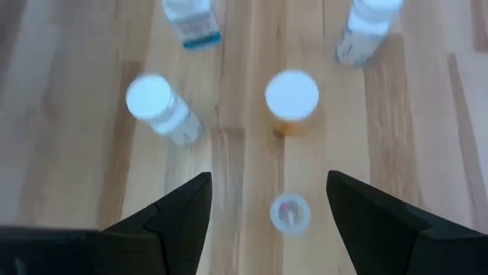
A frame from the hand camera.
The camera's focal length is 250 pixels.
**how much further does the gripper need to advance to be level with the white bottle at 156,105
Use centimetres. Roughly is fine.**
10 centimetres.

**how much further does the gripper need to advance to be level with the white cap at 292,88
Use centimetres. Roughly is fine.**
12 centimetres.

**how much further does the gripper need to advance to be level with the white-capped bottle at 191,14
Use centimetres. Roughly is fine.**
18 centimetres.

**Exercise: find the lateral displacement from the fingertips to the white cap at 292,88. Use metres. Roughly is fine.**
0.03 metres to the right.

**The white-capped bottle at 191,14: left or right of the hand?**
Left.

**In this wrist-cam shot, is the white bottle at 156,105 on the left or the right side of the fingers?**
Left.

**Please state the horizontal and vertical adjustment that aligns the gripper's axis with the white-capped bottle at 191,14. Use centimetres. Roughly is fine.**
7 centimetres to the left; 9 centimetres up.

